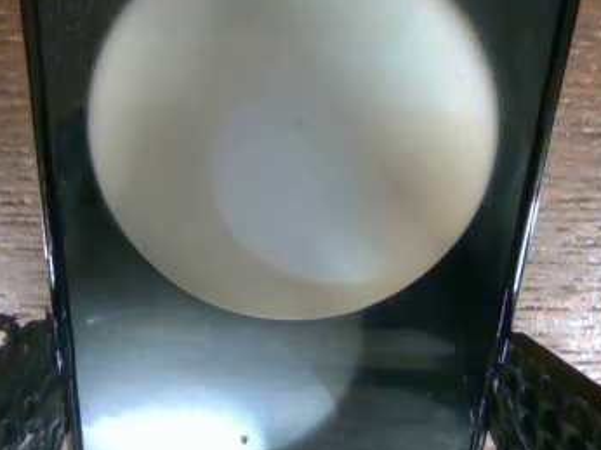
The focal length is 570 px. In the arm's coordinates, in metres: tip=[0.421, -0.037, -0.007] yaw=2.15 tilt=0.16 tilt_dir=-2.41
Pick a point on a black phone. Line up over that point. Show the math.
Black phone: at (212, 388)
Spot straight below the gripper: (283, 359)
Gap right in the picture ≈ -0.012 m
Gap up in the picture ≈ -0.007 m
Picture right, in the arm's axes = (cos(yaw), sin(yaw)) = (cos(2.15), sin(2.15)) = (-0.547, 0.837)
Picture up, in the arm's axes = (-sin(yaw), cos(yaw)) = (-0.837, -0.547)
Move = gap right × picture right + gap up × picture up = -0.012 × (-0.547, 0.837) + (-0.007) × (-0.837, -0.547) = (0.012, -0.006) m
New position = tip + move = (0.421, -0.037) + (0.012, -0.006) = (0.433, -0.043) m
Length of the move = √(0.012² + (-0.006)²) = 0.013 m
Lined up to begin with (within 0.02 m)? 0.013 < 0.02, so yes
